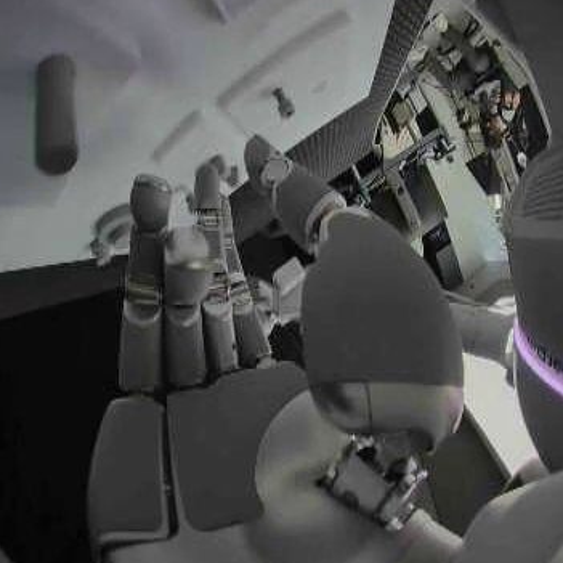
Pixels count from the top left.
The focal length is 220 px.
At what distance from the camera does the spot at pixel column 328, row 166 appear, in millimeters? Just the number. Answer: 498
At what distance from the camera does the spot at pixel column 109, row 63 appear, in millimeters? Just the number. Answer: 60
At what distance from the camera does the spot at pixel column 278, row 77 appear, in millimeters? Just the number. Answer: 130
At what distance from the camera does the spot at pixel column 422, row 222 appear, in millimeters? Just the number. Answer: 1162
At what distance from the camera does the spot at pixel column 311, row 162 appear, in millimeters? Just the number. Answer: 406
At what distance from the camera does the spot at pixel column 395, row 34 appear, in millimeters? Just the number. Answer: 141
